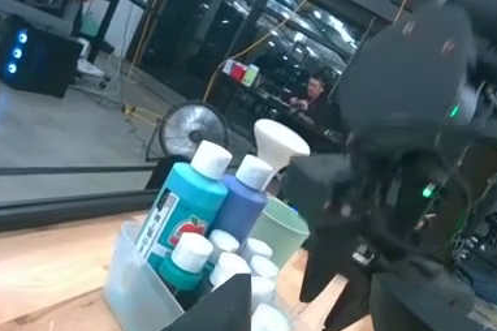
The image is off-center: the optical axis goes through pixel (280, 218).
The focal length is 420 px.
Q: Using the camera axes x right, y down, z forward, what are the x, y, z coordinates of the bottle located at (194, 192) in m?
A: (-0.067, -0.020, 0.332)
